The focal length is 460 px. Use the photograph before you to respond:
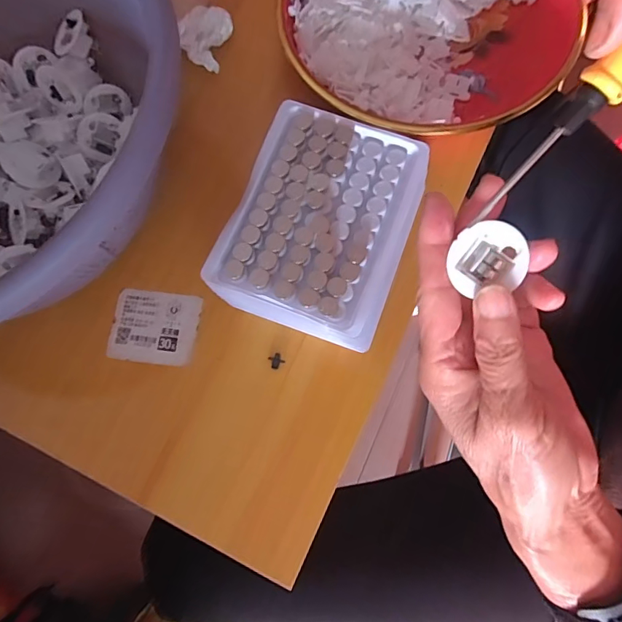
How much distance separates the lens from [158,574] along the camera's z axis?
0.350 meters

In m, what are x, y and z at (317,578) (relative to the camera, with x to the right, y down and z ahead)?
(0.005, 0.209, 0.358)

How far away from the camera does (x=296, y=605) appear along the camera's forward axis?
0.337 meters

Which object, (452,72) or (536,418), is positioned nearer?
(536,418)

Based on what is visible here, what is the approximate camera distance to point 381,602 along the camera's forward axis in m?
0.355

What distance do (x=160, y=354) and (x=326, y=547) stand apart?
0.213m

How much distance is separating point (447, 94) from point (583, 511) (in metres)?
0.284

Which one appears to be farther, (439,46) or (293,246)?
(439,46)

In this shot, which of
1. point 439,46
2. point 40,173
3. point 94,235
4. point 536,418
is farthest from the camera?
point 439,46

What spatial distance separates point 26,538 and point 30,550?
23 mm

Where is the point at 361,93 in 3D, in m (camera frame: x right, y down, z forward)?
(0.035, -0.154, 0.324)

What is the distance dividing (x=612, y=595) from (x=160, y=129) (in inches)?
11.77

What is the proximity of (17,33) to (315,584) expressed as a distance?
530 mm

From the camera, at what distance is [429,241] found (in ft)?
0.655

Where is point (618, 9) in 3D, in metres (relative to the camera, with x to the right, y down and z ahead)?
(0.092, -0.090, 0.137)

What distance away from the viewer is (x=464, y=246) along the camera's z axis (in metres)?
0.193

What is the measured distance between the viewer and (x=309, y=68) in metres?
0.332

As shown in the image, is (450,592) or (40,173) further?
(450,592)

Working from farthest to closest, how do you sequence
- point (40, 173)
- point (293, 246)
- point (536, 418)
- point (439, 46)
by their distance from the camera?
1. point (439, 46)
2. point (40, 173)
3. point (293, 246)
4. point (536, 418)

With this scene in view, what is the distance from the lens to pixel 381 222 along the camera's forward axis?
27.4 cm

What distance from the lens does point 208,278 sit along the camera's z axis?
0.865 feet

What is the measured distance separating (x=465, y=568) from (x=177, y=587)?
0.230 meters

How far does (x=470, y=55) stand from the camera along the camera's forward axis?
0.353 meters
